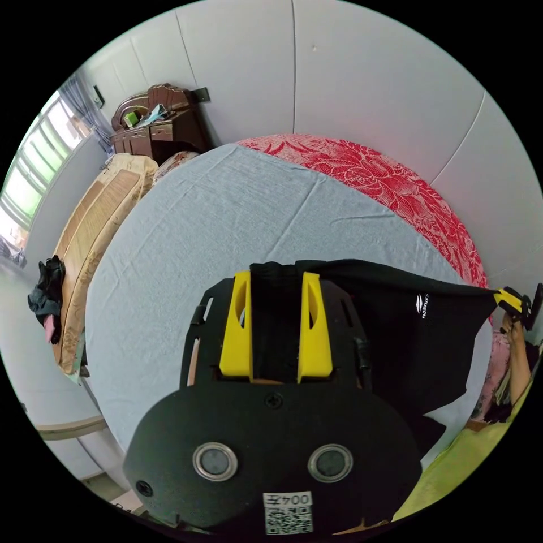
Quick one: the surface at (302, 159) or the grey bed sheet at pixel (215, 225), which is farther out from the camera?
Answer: The surface at (302, 159).
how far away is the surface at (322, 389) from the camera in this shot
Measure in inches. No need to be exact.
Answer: ~2 inches.
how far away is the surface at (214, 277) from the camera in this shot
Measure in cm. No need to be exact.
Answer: ~32 centimetres.
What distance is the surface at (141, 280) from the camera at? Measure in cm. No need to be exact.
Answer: ~32 centimetres.
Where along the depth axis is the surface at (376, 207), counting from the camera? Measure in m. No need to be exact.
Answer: ~0.36 metres.
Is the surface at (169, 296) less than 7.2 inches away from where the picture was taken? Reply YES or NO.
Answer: NO.
